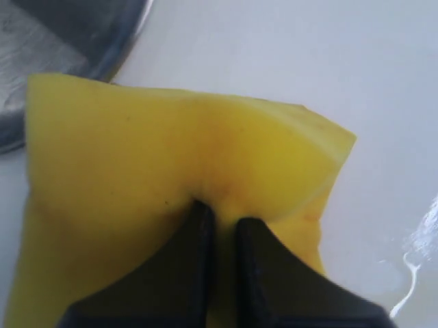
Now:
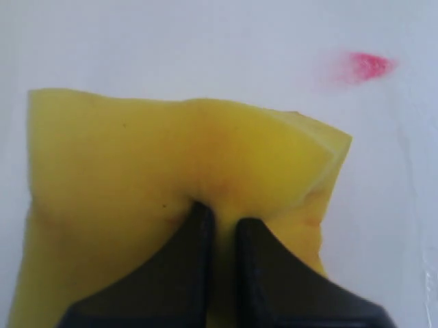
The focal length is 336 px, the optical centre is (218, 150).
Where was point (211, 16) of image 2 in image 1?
out of view
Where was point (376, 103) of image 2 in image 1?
out of view
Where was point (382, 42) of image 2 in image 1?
out of view
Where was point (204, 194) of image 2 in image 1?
moved
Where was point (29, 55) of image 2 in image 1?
out of view
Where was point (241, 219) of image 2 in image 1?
on the gripper
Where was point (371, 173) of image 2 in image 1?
out of view
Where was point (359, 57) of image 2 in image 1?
out of view
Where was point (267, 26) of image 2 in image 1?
out of view
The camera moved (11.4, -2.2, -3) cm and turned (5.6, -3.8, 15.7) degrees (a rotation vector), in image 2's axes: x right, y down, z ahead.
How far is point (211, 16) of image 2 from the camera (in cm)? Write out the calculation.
Same point in image 1: out of view, so can't triangulate
Depth ≈ 16.6 cm
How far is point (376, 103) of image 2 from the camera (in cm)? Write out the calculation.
Same point in image 1: out of view, so can't triangulate
Depth ≈ 14.6 cm
